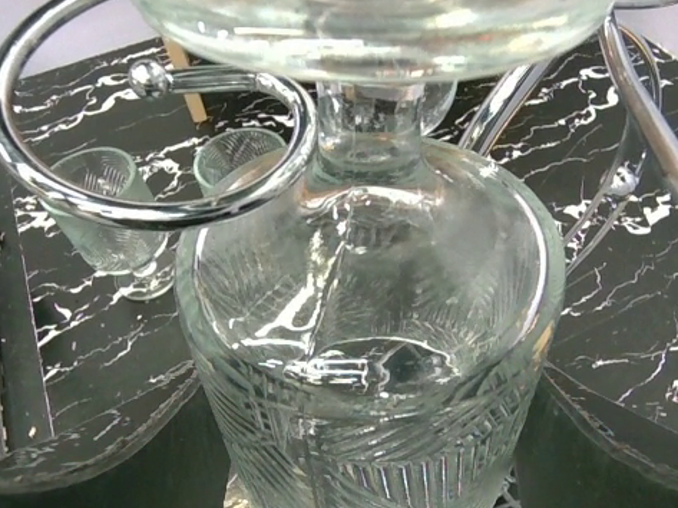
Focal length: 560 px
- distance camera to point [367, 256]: 86 mm.
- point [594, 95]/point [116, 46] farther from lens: Point [116, 46].
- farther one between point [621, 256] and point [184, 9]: Point [621, 256].
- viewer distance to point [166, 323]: 467 mm.
